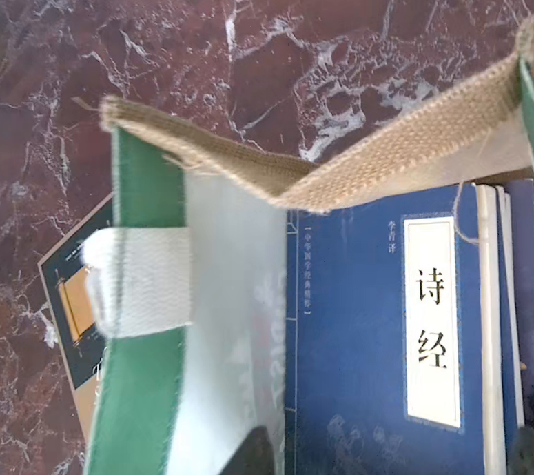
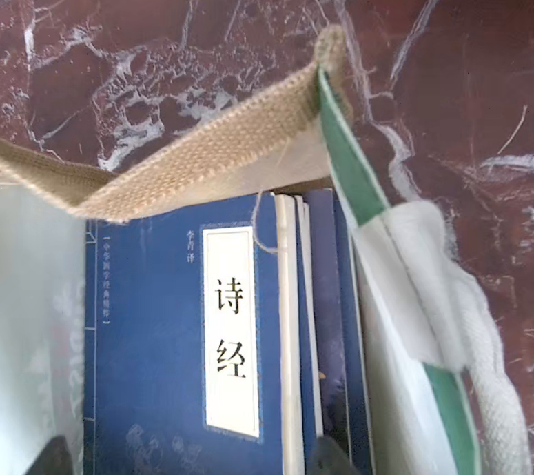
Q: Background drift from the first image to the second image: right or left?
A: left
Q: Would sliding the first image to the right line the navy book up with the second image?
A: no
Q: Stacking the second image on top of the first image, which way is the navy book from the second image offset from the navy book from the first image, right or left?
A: left
